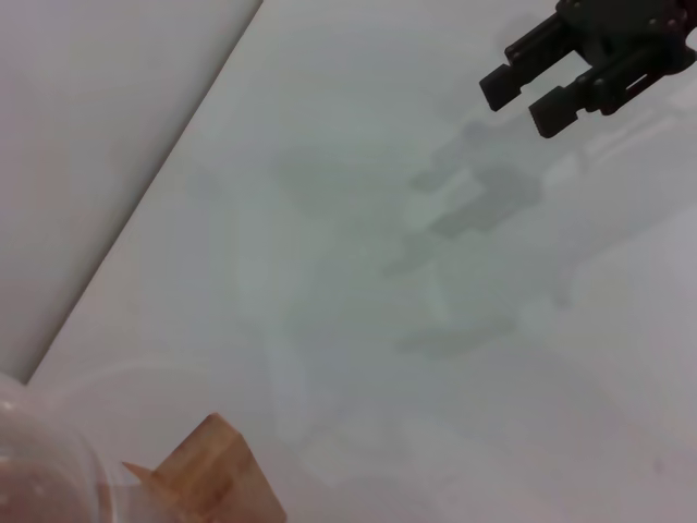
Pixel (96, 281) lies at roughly 44.0 cm from the camera.
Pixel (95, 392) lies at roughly 39.8 cm from the camera.
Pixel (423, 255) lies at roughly 42.8 cm from the camera.
